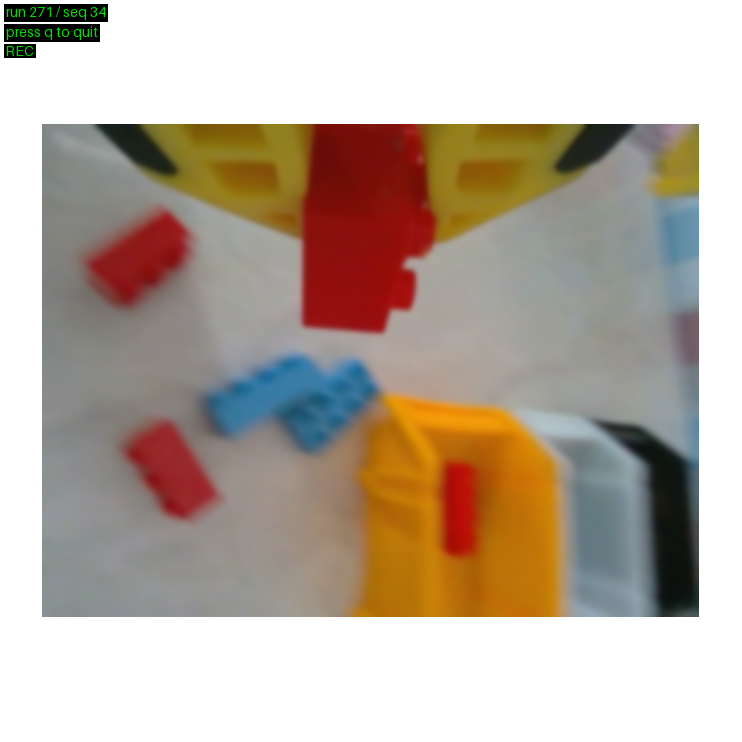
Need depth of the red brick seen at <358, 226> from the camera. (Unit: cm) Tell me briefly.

The red brick seen at <358, 226> lies at roughly 7.1cm from the camera.

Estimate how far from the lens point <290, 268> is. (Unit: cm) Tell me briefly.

From the lens, point <290, 268> is about 27.0cm away.

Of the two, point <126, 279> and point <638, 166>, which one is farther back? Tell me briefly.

Measured from the camera, the farther of point <126, 279> and point <638, 166> is point <638, 166>.

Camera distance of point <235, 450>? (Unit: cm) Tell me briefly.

From the viewpoint of this photo, point <235, 450> is 23.7cm away.

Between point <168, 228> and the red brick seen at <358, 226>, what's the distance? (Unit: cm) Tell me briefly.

The real-world distance between point <168, 228> and the red brick seen at <358, 226> is approximately 17.1cm.

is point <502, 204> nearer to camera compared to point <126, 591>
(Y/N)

Y

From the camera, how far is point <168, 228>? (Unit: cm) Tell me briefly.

Measured from the camera, point <168, 228> is 20.1cm away.

